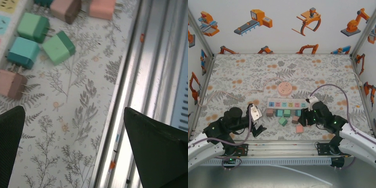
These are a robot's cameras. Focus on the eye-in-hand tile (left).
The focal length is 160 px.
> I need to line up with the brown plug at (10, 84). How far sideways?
Left: 10.3 centimetres
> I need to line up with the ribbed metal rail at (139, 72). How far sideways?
Right: 11.6 centimetres
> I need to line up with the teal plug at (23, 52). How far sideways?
Left: 8.5 centimetres
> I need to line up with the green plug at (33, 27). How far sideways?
Left: 7.0 centimetres
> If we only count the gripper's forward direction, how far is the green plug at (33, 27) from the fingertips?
17.9 centimetres
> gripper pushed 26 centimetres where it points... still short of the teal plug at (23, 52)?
Nope
